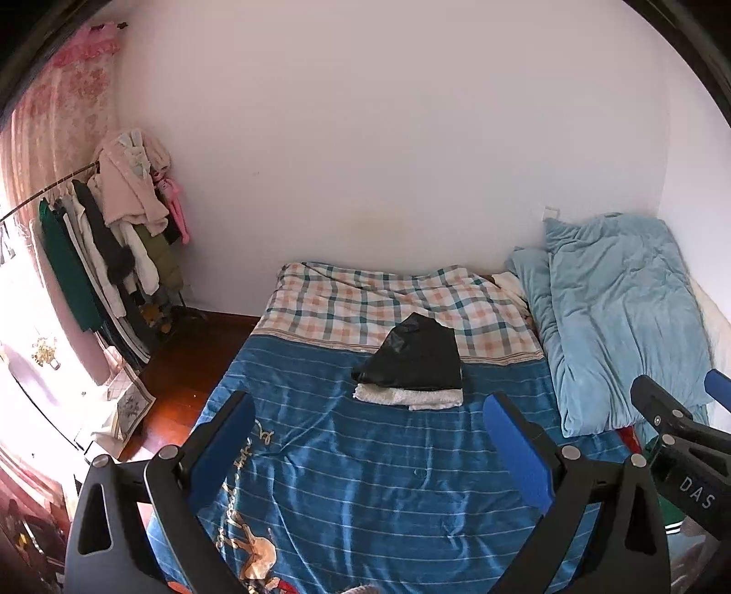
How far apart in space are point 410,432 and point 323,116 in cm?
124.9

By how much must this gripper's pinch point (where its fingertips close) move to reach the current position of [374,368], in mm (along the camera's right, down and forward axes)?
(17, 156, 711)

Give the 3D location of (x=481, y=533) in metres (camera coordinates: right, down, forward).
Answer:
(0.269, 0.544, 0.462)

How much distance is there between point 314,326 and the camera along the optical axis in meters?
1.059

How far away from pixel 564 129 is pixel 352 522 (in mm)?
1625

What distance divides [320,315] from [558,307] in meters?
0.972

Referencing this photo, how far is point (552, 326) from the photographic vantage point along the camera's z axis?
942mm

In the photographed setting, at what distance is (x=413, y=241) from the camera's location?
1.288 meters

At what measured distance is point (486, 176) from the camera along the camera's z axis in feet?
3.481

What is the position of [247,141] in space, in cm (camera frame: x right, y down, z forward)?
(-58.9, -79.5, 109.1)

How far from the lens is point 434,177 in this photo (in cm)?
110.4

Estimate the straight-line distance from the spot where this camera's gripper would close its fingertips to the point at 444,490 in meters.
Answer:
0.639

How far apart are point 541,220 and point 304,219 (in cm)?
115.7

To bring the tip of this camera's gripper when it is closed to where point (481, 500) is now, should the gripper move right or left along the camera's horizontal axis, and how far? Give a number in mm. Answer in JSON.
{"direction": "right", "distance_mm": 281}

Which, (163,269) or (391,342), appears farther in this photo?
(163,269)

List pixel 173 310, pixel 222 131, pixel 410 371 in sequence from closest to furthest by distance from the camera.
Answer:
pixel 410 371
pixel 222 131
pixel 173 310

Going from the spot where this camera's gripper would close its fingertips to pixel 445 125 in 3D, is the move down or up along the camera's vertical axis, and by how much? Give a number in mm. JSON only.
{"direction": "up", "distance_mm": 788}

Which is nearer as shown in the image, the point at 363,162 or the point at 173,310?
the point at 363,162

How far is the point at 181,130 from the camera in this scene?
1.051 m

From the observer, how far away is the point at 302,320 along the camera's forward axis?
107.9 cm

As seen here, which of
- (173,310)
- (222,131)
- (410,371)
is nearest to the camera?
(410,371)

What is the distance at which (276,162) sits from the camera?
45.15 inches

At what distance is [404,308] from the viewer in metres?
1.154

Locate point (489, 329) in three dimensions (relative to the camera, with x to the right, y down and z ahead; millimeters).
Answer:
(466, 93, 1019)

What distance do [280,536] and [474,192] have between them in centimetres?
140.4

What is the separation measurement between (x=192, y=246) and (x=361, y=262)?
1.069 meters
